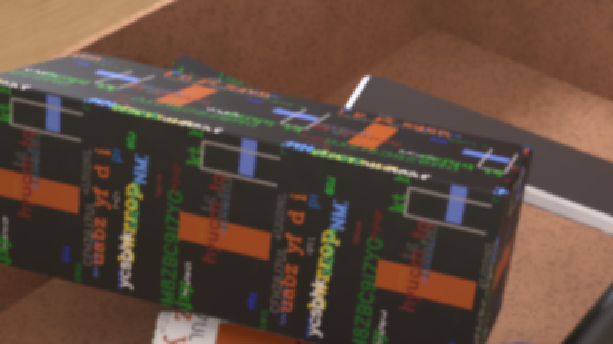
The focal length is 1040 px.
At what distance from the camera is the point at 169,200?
375 mm

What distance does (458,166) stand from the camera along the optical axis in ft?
1.170

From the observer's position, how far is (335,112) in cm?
40.6

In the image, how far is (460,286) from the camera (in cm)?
34.6

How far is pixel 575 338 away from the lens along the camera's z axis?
0.364 meters

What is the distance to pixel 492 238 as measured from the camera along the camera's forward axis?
0.338 metres
